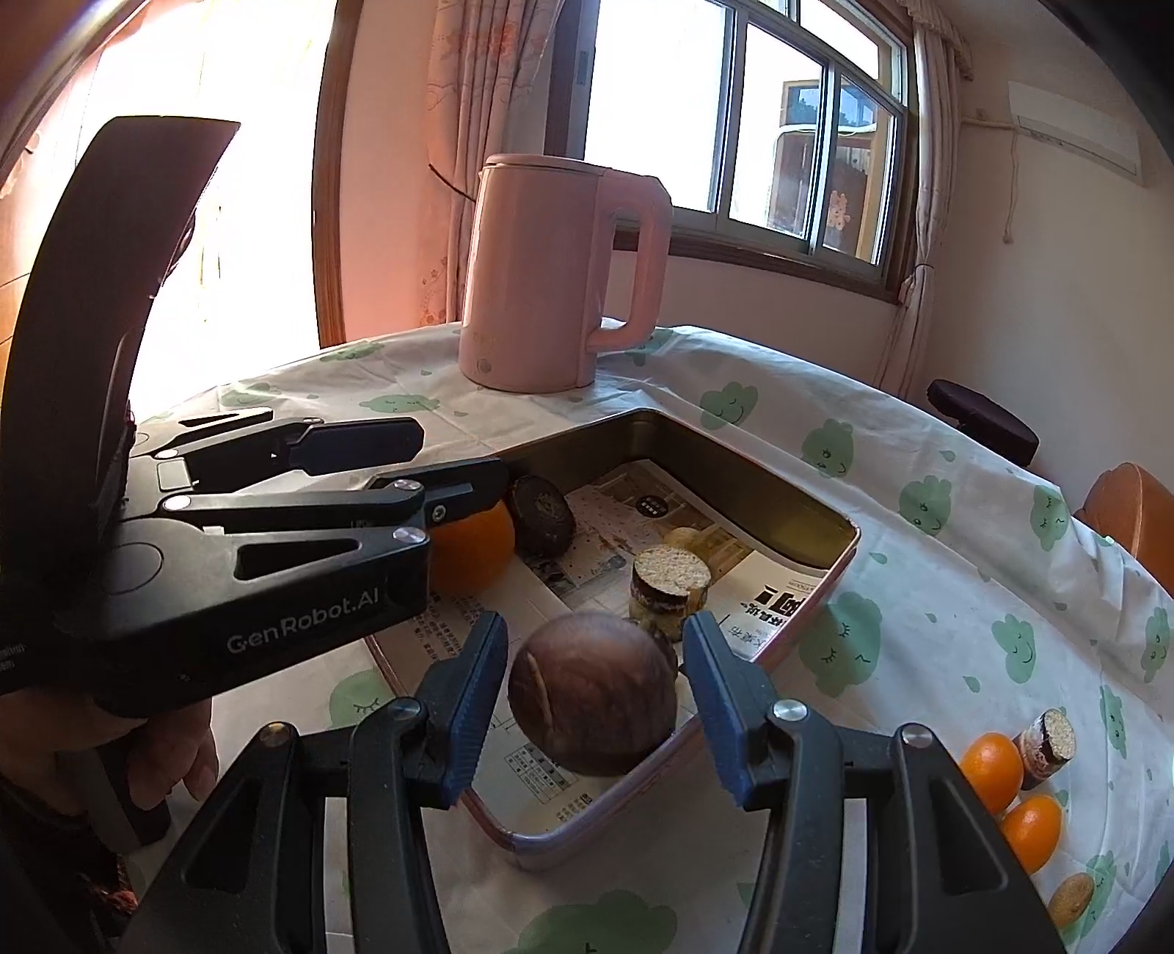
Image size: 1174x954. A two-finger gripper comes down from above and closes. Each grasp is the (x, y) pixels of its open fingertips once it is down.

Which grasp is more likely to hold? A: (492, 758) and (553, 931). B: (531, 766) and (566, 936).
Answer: B

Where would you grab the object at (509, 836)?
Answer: [[558, 787], [587, 892]]

